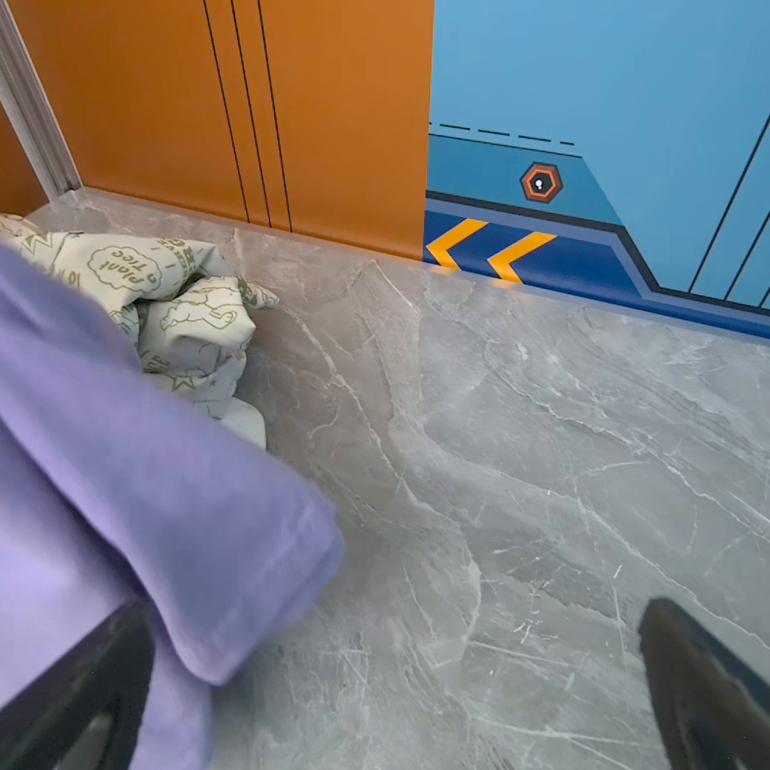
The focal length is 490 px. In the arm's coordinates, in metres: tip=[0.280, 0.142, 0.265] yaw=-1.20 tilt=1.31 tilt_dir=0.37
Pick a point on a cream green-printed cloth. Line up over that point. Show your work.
Cream green-printed cloth: pixel (180, 299)
Where the gripper would land: below the picture
Gap right in the picture ≈ -0.154 m
Gap up in the picture ≈ 0.254 m
Picture right, in the arm's axes = (cos(yaw), sin(yaw)) = (cos(-1.20), sin(-1.20)) = (0.362, -0.932)
Picture up, in the arm's axes = (-sin(yaw), cos(yaw)) = (0.932, 0.362)
Move = gap right · picture right + gap up · picture up = -0.154 · (0.362, -0.932) + 0.254 · (0.932, 0.362) = (0.181, 0.235) m
New position = tip + move = (0.280, 0.142) + (0.181, 0.235) = (0.461, 0.377) m
Distance to move = √(0.181² + 0.235²) = 0.297 m
Lined up before moving (within 0.02 m)? 0.297 ≥ 0.02, so no
